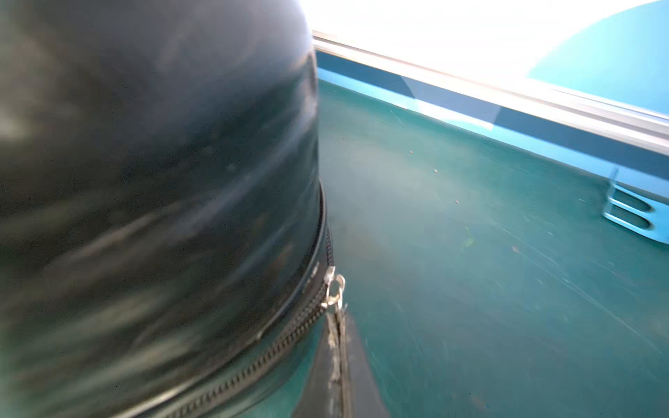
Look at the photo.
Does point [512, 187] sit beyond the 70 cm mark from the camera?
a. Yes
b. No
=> b. No
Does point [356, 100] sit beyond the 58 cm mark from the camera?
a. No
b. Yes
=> a. No
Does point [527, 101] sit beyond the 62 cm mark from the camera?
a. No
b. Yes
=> a. No
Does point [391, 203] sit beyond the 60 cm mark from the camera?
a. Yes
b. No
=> b. No
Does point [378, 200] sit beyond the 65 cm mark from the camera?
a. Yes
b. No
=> b. No
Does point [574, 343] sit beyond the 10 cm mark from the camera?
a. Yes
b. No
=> a. Yes
